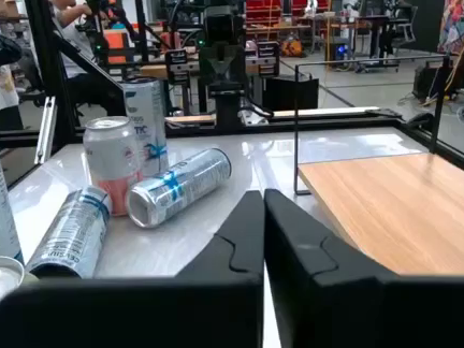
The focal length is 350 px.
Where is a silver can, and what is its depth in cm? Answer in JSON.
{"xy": [68, 252], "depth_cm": 31.3}
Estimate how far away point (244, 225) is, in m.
0.083
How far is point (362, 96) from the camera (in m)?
3.221
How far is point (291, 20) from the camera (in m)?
3.901
